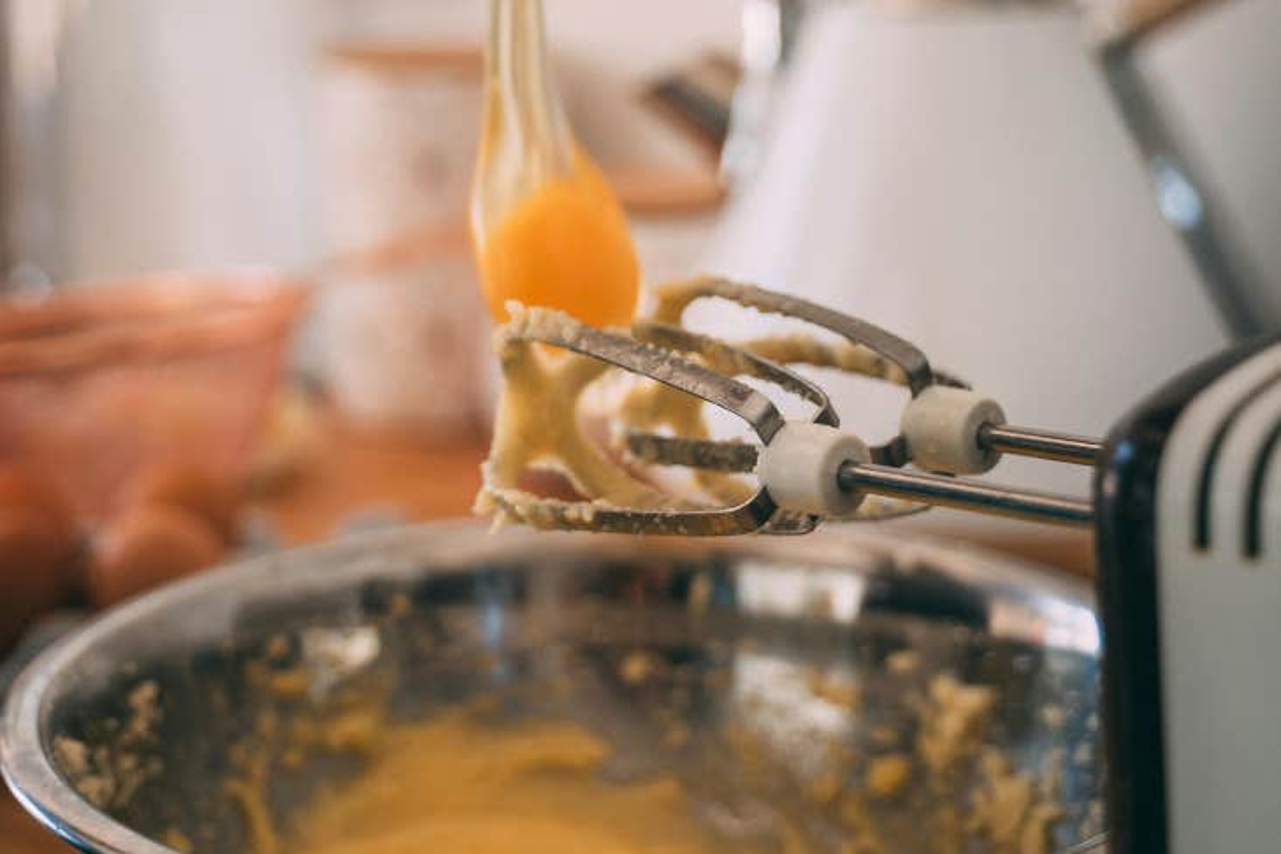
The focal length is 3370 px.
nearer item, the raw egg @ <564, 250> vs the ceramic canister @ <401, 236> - the raw egg
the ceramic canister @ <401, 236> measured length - 0.16 m
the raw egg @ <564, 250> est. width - 0.04 m
